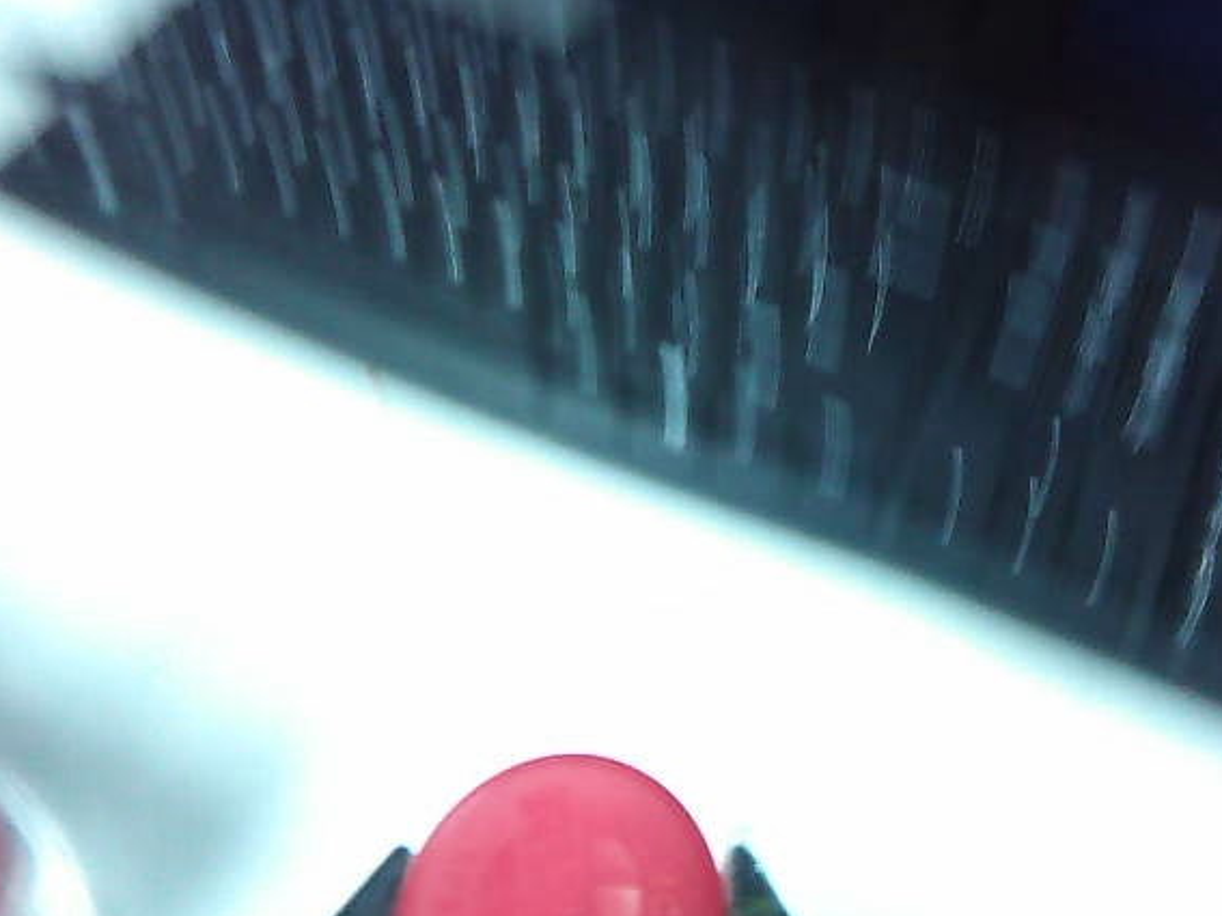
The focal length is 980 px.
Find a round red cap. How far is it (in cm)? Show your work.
Pixel: (570, 880)
Opposite edges: (408, 875), (716, 875)
Span in pixels = 716 - 408 = 308 px
Actual span ~ 2.9 cm
Depth = focal length * actual span / span in pixels = 980 * 2.9 / 308 = 9.2 cm
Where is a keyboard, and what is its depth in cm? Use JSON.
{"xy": [962, 337], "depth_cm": 27.1}
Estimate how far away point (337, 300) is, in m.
0.273
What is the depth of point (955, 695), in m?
0.242
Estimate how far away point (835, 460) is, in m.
0.253
